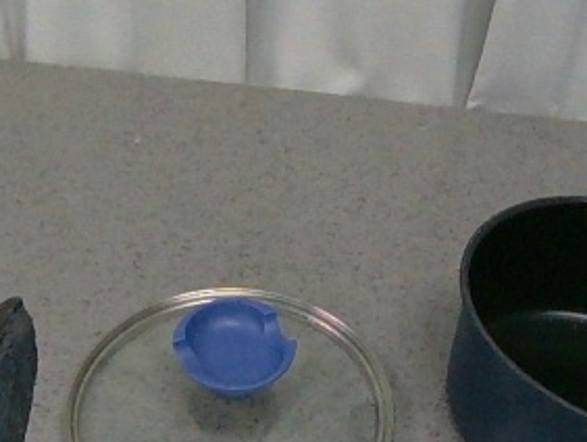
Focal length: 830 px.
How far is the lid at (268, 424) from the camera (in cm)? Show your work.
Real size ≈ 16.9 cm
Endpoints: (63, 424), (392, 424)
Size in pixels = 392 - 63 = 329 px
Depth = focal length * real size / size in pixels = 830 * 16.9 / 329 = 42.6 cm
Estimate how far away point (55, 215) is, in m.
0.572
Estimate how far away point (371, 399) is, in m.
0.450
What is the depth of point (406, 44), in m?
0.700
